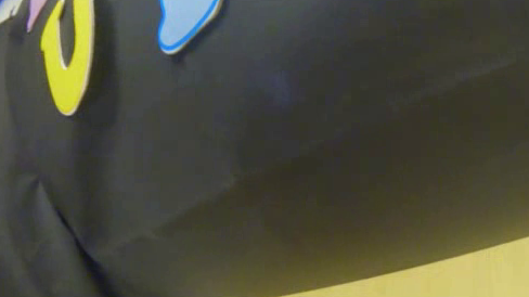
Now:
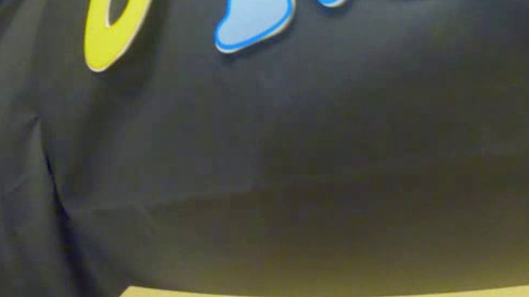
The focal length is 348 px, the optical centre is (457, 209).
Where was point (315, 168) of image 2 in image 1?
[292, 143]
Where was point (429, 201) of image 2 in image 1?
[425, 149]
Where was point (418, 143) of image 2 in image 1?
[392, 85]
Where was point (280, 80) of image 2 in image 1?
[230, 62]
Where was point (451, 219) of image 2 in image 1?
[456, 165]
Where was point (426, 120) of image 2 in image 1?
[393, 57]
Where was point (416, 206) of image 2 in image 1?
[413, 158]
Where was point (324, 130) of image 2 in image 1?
[288, 99]
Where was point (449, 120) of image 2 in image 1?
[418, 51]
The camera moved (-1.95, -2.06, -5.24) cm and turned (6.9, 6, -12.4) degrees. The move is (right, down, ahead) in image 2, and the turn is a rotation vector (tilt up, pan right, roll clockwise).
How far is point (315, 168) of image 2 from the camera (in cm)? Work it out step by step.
Match in image 1: (292, 143)
Lens distortion: too large to triangulate
Estimated depth: about 32.3 cm
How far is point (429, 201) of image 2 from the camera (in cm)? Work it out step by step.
Match in image 1: (425, 149)
Lens distortion: too large to triangulate
Estimated depth: about 33.2 cm
